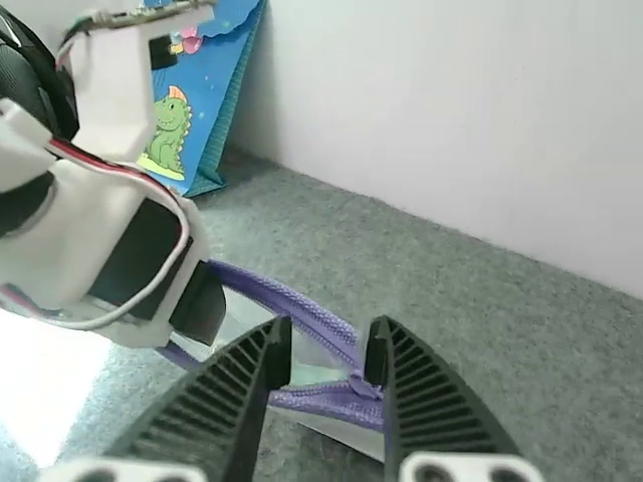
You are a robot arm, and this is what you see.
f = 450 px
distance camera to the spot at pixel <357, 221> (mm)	526
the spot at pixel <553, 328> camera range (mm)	386
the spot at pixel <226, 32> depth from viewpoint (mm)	574
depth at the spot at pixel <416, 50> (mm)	470
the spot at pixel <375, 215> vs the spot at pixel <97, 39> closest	spot at pixel <97, 39>
